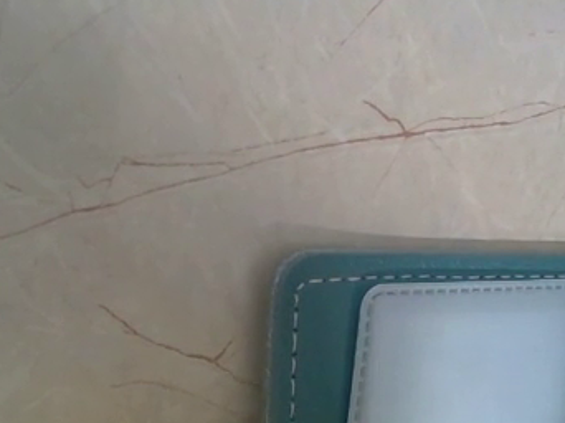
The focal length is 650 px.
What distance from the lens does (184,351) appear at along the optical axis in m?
0.08

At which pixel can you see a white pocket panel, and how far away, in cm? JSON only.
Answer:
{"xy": [478, 415], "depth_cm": 9.8}

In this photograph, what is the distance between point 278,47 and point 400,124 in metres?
0.02

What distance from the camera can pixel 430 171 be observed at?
92 millimetres

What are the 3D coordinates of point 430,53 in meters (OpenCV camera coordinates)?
(0.020, -0.021, 0.089)

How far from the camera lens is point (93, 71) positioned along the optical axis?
0.07 meters

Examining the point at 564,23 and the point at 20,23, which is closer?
the point at 20,23

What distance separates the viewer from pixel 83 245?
0.07 m

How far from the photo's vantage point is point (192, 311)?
81 mm

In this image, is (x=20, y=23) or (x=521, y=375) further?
(x=521, y=375)

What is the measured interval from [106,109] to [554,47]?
0.215ft

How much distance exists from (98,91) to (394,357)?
0.171 feet

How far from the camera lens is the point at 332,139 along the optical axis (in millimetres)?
85

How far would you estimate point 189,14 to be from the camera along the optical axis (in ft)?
0.25

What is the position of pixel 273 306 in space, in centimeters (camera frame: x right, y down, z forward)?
(-0.1, 1.2, 8.3)

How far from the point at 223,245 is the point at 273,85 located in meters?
0.02

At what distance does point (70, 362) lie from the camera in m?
0.07

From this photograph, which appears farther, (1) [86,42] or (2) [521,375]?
(2) [521,375]
